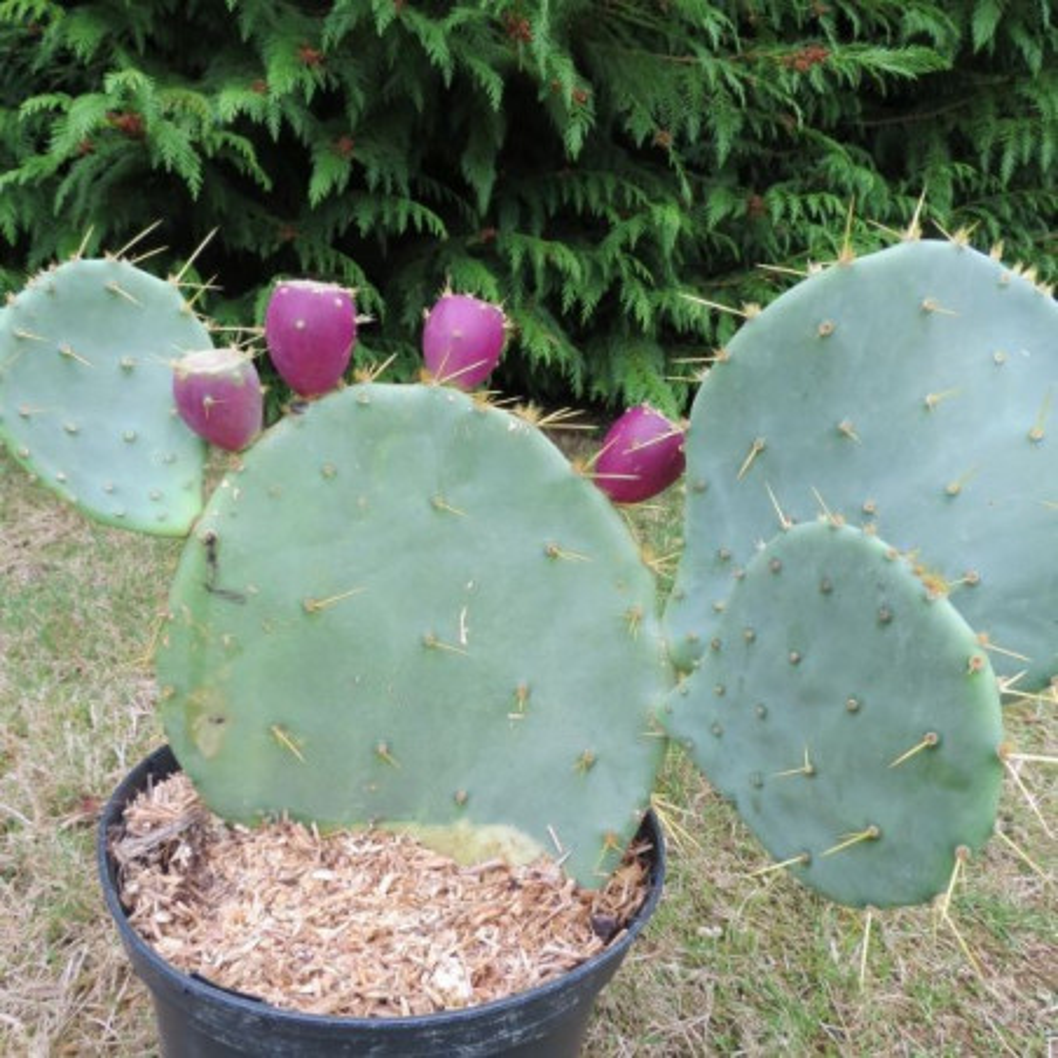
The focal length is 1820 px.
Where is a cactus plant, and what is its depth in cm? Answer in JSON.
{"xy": [544, 591], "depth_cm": 78.3}
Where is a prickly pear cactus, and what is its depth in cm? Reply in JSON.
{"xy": [420, 633], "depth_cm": 79.4}
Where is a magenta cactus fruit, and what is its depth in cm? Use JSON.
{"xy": [310, 333], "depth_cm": 75.9}
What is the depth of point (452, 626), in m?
0.79
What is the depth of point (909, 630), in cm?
64.7
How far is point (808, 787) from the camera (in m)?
0.69
